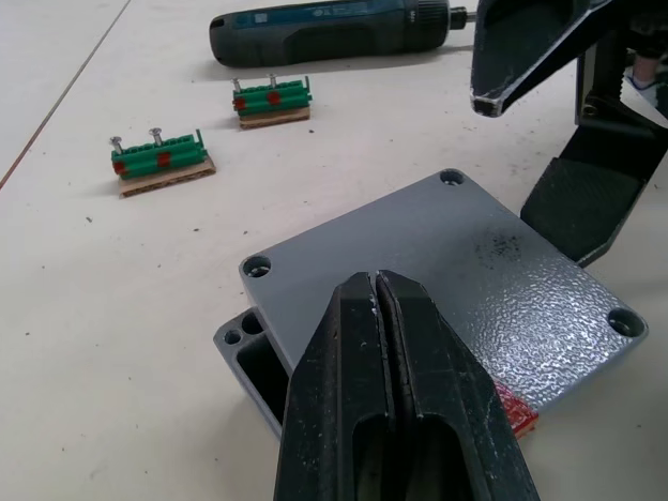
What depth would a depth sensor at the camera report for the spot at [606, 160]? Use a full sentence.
Seen from the camera, the spot at [606, 160] lies at a depth of 5.3 inches.
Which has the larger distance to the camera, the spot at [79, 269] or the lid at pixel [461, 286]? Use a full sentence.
In this photo, of the spot at [79, 269] and the lid at pixel [461, 286], the more distant one is the spot at [79, 269].
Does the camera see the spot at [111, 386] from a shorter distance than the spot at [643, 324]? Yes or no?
No.
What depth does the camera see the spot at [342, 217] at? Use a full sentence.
Relative to the camera, the spot at [342, 217] sits at a depth of 5.3 inches.
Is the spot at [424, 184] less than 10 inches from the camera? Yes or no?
Yes.
